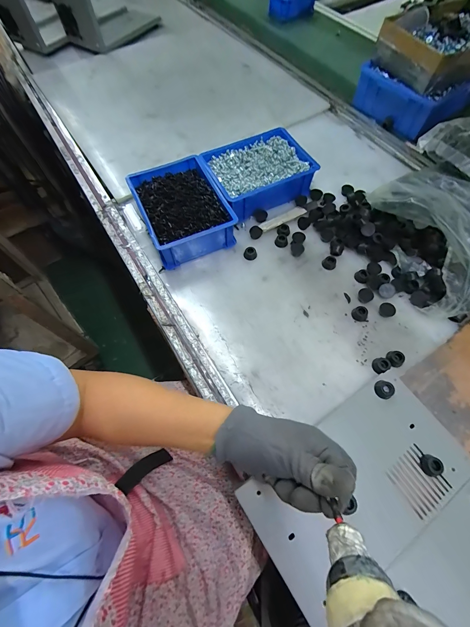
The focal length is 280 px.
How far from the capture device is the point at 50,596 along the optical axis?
17.9cm

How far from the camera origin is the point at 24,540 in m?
0.185

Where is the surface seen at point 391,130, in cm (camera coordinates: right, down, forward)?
(38.2, -44.7, 68.0)

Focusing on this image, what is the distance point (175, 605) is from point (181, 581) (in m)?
0.024

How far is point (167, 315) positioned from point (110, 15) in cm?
120.0

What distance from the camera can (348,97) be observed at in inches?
34.97

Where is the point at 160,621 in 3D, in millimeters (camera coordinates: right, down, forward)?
(-92, 377, 340)

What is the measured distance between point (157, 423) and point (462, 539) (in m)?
0.373

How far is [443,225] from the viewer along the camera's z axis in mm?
424

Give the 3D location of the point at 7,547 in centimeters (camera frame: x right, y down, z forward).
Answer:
(-14.5, 14.9, 17.7)

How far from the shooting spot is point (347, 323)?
0.456 m

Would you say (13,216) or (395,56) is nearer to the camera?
(395,56)

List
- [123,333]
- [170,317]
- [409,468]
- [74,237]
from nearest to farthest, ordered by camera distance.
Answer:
[409,468] → [170,317] → [74,237] → [123,333]

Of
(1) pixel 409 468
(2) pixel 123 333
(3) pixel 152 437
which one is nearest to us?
(3) pixel 152 437

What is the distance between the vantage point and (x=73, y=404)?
28.9 cm

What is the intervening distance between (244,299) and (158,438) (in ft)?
0.839

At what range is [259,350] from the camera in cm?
43.9

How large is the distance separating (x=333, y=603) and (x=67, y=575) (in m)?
0.178

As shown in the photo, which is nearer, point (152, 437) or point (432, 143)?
point (152, 437)

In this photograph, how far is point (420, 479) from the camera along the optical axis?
347mm

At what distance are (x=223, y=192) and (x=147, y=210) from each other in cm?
14.1

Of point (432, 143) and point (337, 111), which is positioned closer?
point (432, 143)

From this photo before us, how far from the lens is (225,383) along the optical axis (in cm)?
41.8
